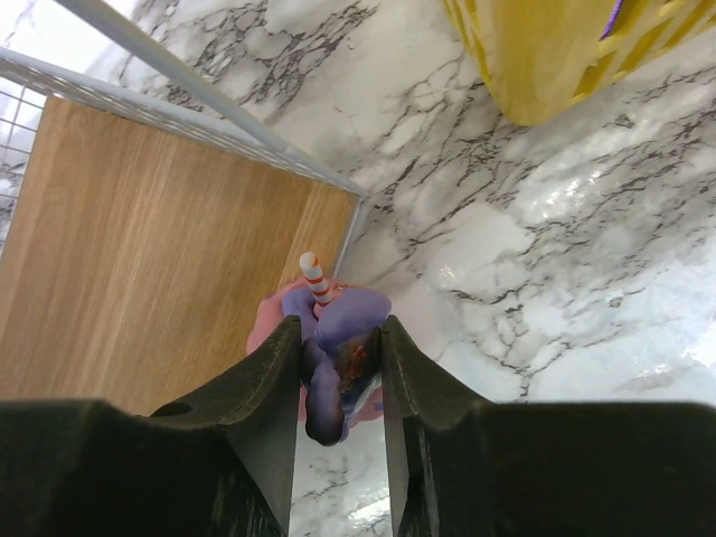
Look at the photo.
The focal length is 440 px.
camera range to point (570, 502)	3.0 cm
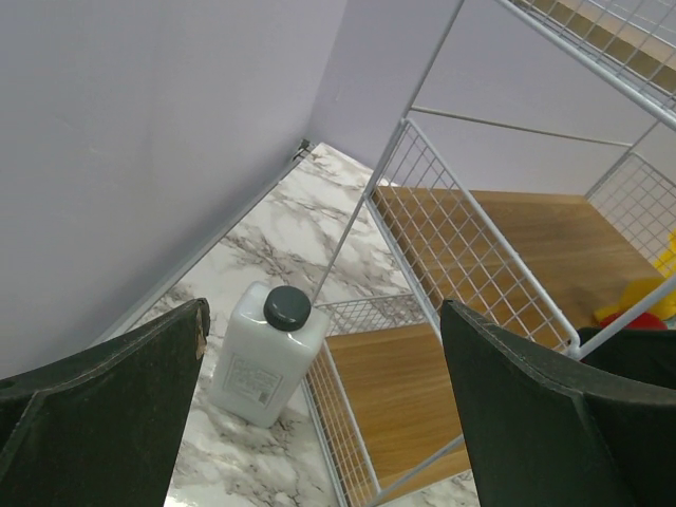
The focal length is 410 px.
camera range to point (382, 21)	68.5 cm
